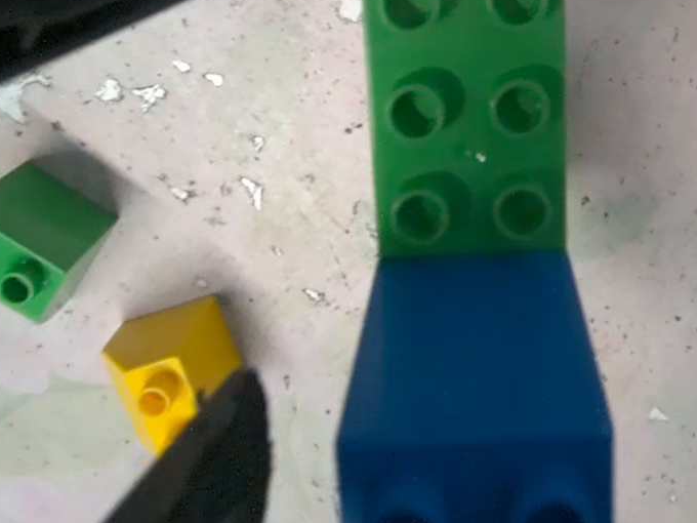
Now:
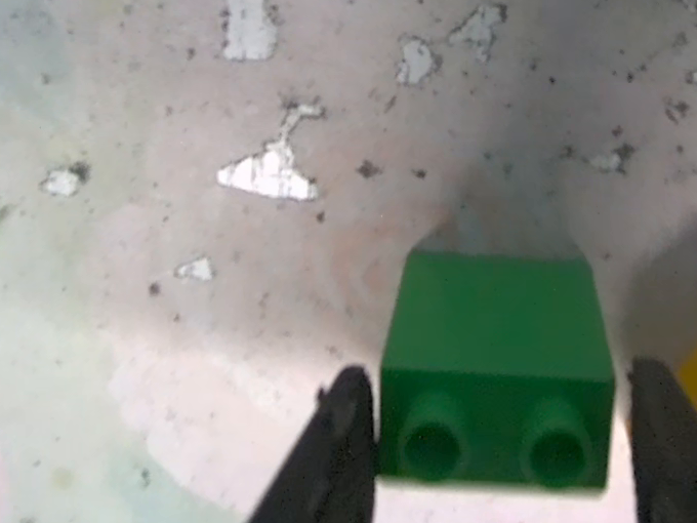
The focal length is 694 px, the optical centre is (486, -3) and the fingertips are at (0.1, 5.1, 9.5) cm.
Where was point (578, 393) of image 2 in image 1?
[38, 269]
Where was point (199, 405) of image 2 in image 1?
out of view
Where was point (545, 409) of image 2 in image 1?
[18, 267]
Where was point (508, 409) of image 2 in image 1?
[2, 258]
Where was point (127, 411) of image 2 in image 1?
out of view
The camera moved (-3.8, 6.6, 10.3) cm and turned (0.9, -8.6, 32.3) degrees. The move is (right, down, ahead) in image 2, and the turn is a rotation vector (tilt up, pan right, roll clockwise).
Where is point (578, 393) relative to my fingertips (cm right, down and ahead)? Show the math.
Match in image 1: (38, 269)
Lens distortion: small, but non-square pixels can throw off triangulation
Depth by eye ≈ 8.2 cm
Right of the camera ≈ 1.1 cm
Down from the camera ≈ 4.3 cm
Offset = (right, down, depth) - fingertips = (1.1, 4.3, 8.2) - (0.1, 5.1, 9.5) = (1.0, -0.8, -1.3) cm
Would the fingertips close on that exact spot? maybe
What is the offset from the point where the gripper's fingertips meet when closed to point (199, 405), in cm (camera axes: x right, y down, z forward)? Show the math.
Match in image 1: out of view, so can't triangulate
Depth by eye ≈ 12.4 cm
Right of the camera ≈ -5.2 cm
Down from the camera ≈ 6.8 cm
Offset = (right, down, depth) - fingertips = (-5.2, 6.8, 12.4) - (0.1, 5.1, 9.5) = (-5.3, 1.7, 2.9) cm
Would the fingertips close on that exact spot? no
